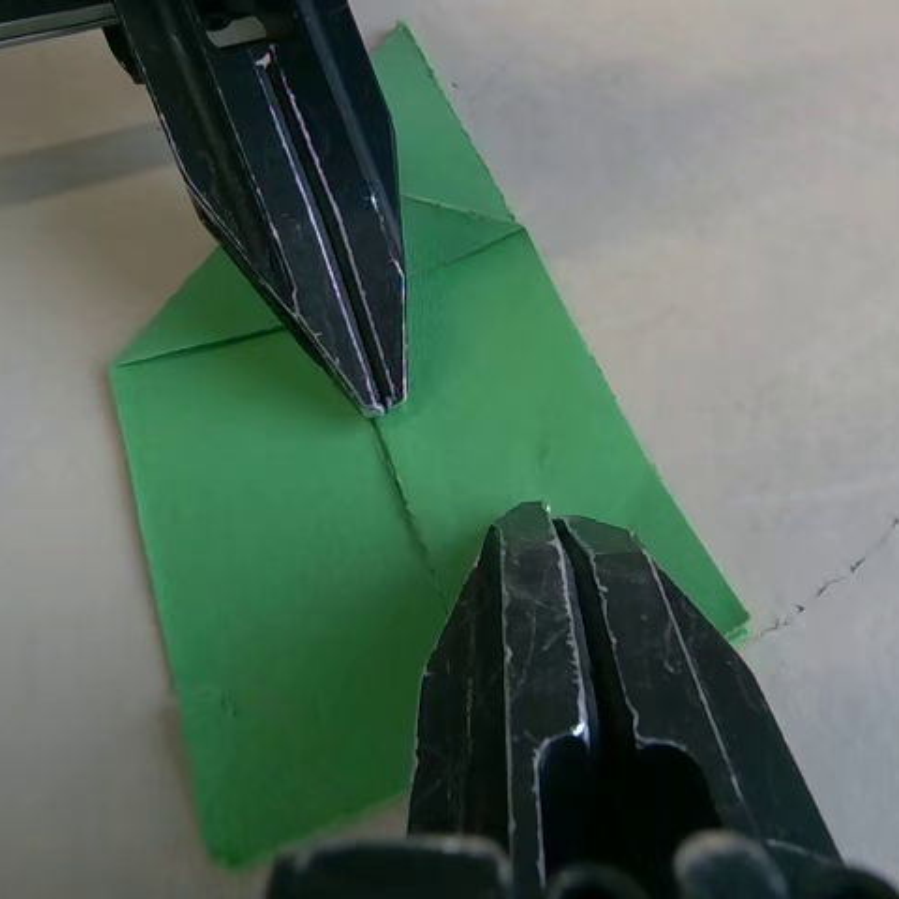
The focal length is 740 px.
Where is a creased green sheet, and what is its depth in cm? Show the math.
Pixel: (311, 532)
Opposite edges: (151, 571), (573, 328)
Apparent span = √((573 - 151)² + (571 - 328)²) = 487 px
Physical span ≈ 7.5 cm
Depth = focal length · physical span / apparent span = 740 · 7.5 / 487 = 11.4 cm
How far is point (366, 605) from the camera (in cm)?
10.2
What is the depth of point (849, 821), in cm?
9.0
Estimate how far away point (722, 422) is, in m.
0.116
